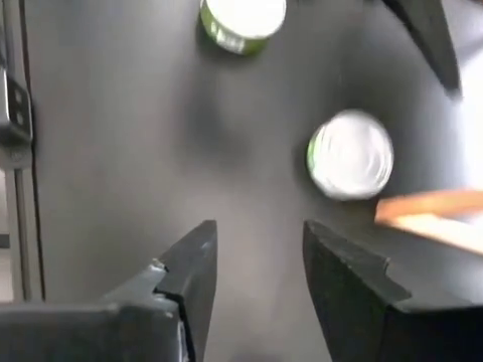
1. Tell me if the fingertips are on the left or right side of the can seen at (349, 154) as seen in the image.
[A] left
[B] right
[A] left
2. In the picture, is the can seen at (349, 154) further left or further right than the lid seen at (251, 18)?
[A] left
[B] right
[B] right
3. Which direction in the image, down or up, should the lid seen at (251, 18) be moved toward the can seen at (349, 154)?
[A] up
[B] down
[B] down
